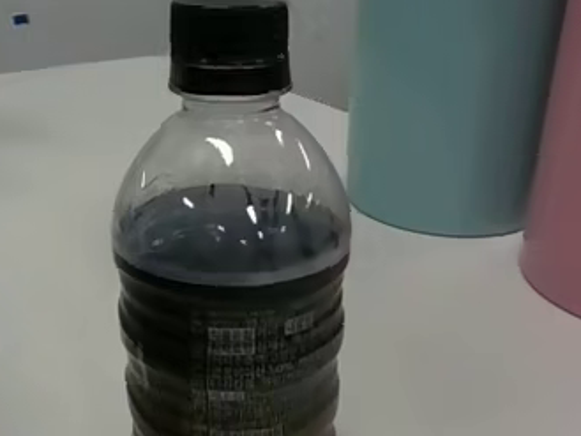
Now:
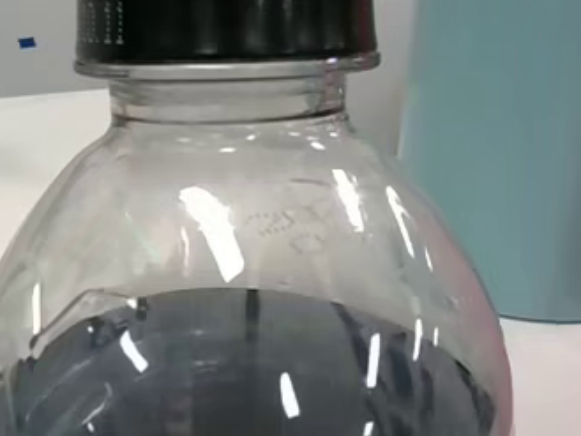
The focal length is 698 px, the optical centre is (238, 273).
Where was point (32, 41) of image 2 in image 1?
[25, 18]
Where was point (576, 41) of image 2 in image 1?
[468, 25]
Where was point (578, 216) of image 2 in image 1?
[477, 156]
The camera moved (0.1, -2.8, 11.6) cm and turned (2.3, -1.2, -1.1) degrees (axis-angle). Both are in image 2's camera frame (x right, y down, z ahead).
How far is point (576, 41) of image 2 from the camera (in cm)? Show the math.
In image 1: (468, 25)
Lens distortion: small
Without the rotation = (468, 25) rotated by (-2.3, 1.2, 1.1) degrees = (486, 59)
Shift in x = 486 - 576 = -90 px
Pixels from centre = 486 - 238 = 248 px
Depth = (focal length × move right - pixels from centre × move ahead) / shift = (698 × 0.1 - 248 × 11.6) / (-90) = (69.8 - 2876.8) / (-90) = -2807 / (-90) = 31.2 cm
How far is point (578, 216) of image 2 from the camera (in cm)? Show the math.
In image 1: (477, 156)
Lens distortion: small
Without the rotation = (477, 156) rotated by (-2.3, 1.2, 1.1) degrees = (494, 189)
Shift in x = 494 - 578 = -84 px
Pixels from centre = 494 - 238 = 256 px
Depth = (focal length × move right - pixels from centre × move ahead) / shift = (698 × 0.1 - 256 × 11.6) / (-84) = (69.8 - 2969.6) / (-84) = -2899.8 / (-84) = 34.5 cm
